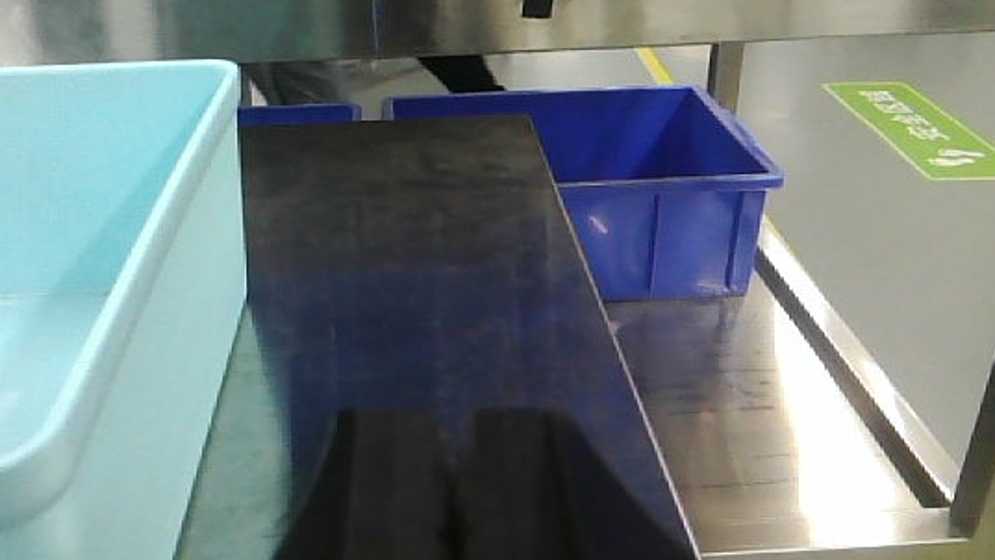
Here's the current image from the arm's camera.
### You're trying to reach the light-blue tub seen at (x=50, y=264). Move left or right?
That's left.

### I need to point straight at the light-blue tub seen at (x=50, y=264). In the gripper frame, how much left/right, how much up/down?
It's 0.167 m left and 0.087 m down in the gripper's frame.

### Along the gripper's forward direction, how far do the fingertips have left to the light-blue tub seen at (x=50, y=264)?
0.263 m forward.

